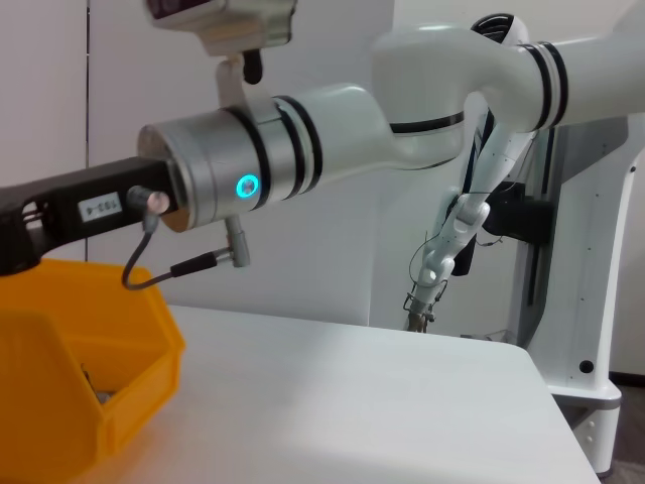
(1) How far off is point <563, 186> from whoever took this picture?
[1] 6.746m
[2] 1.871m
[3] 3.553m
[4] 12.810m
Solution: 2
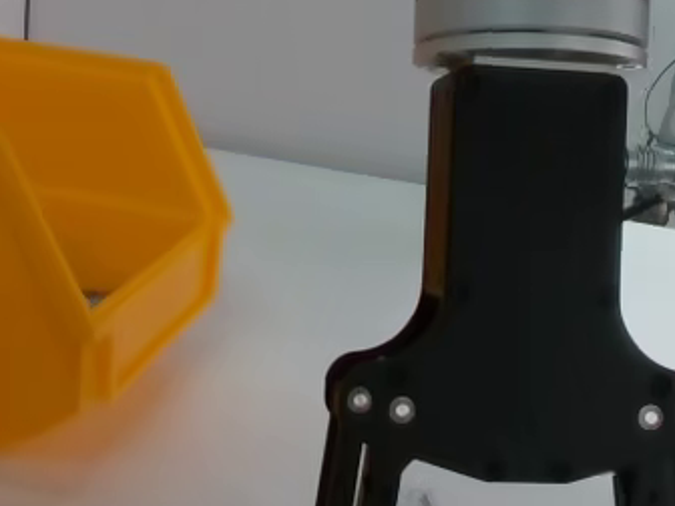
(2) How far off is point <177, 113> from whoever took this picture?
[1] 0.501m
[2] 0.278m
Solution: 1
